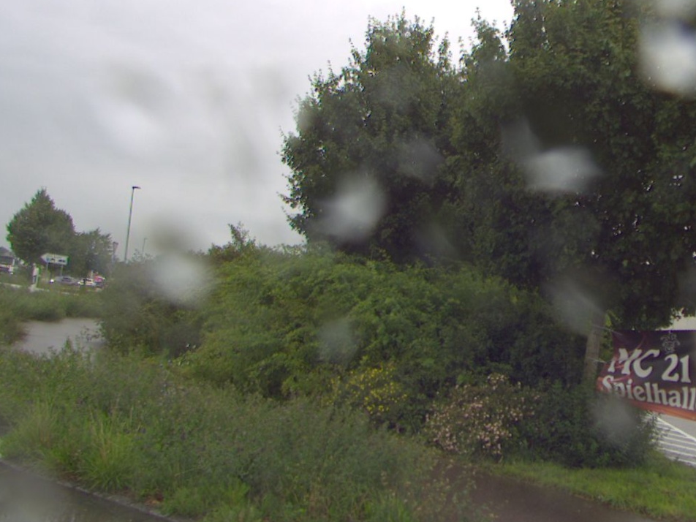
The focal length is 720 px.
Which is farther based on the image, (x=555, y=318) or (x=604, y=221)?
(x=555, y=318)

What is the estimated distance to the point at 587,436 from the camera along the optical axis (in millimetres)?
7938

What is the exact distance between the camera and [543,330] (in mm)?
10034

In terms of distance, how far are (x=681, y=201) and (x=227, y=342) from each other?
7603 mm

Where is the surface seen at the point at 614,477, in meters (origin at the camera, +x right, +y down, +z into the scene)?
(2.89, 2.26, 7.37)

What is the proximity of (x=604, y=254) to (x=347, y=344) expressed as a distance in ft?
12.3

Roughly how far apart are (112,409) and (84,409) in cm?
61

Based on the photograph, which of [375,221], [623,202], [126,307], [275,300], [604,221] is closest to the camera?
[623,202]

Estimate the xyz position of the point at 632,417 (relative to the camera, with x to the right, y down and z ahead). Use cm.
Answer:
(344, 181, 823)

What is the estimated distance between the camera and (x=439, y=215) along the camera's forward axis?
13.7 metres

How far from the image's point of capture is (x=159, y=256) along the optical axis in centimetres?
1701

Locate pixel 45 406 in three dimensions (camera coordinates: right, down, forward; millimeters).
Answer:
(-2416, 1153, 6244)

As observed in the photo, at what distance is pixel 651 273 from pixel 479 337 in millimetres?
2629

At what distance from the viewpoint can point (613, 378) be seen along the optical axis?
8089 mm

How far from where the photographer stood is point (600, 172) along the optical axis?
7.46 m

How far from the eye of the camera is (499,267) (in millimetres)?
8845

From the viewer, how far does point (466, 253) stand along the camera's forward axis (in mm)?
13125

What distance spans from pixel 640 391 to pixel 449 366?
278 cm

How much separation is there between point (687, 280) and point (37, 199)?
58.4 metres

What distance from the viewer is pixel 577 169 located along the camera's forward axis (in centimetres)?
748

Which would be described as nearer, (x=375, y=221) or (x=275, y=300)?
(x=275, y=300)

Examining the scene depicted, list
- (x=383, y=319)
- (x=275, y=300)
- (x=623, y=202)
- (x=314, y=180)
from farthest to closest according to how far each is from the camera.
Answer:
(x=314, y=180), (x=275, y=300), (x=383, y=319), (x=623, y=202)
